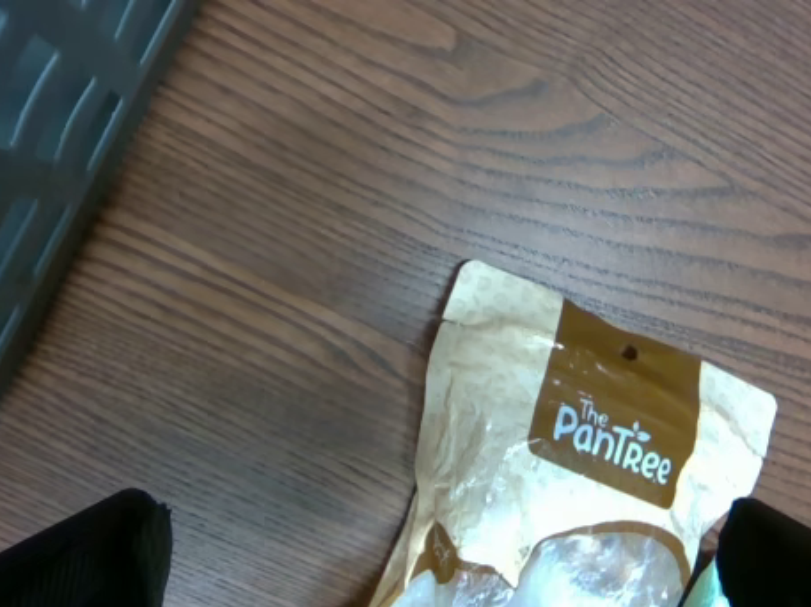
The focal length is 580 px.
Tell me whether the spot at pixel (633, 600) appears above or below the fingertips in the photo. The spot at pixel (633, 600) appears below the fingertips in the photo.
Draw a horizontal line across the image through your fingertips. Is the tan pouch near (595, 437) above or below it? In the image, the tan pouch near (595, 437) is above the fingertips.
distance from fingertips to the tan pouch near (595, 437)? Distance is 13.5 cm.
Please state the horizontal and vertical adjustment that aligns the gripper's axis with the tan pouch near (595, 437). Move the gripper 6.0 cm to the right and 6.2 cm down.
